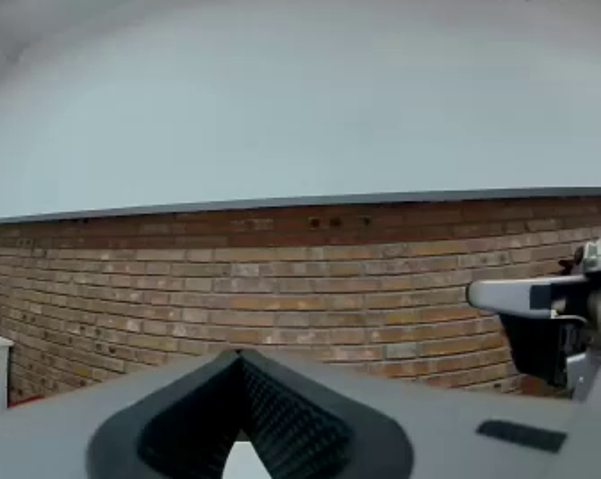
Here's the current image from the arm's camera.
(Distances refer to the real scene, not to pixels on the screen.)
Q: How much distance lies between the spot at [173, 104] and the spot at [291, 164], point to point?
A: ~61.8 cm
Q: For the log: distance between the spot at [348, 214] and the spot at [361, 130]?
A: Roughly 31.0 cm.
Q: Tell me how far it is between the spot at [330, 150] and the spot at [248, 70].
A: 53.6 cm or so.
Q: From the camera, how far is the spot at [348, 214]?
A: Roughly 102.7 cm from the viewpoint.
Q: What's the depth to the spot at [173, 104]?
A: The spot at [173, 104] sits about 99.4 cm away.
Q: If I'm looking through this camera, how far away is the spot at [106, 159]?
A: About 94.6 cm.
